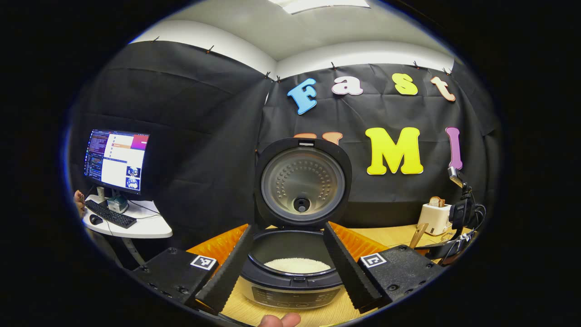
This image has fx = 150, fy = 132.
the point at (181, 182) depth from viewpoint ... 68.0 cm
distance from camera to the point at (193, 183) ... 73.4 cm
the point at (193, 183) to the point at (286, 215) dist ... 70.0 cm
